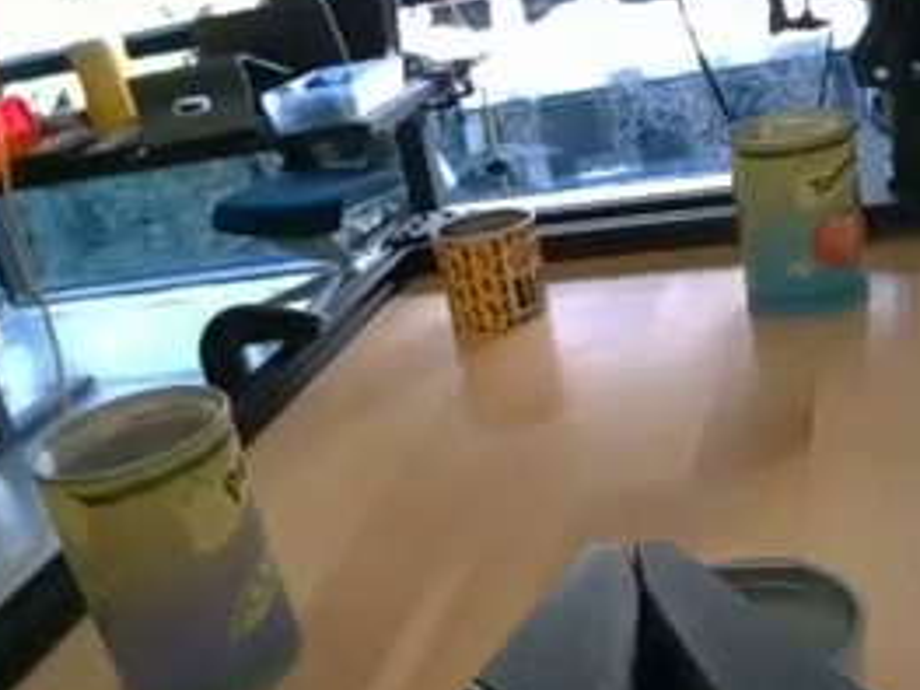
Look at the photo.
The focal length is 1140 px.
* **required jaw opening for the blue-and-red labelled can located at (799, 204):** 6.2 cm
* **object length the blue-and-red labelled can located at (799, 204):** 10.4 cm
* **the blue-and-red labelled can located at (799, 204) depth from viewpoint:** 59.2 cm
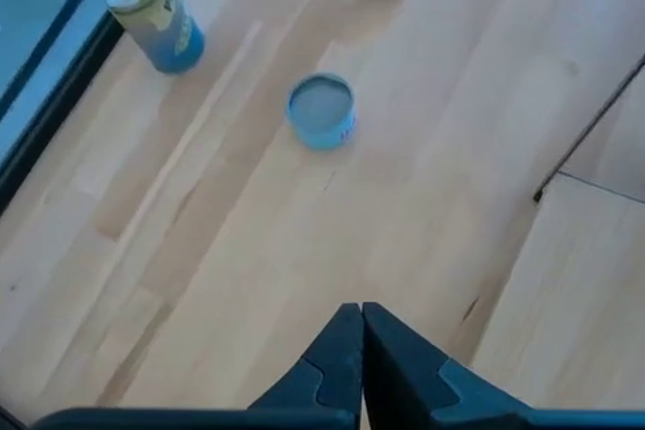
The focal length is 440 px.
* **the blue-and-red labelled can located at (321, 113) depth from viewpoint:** 41.3 cm
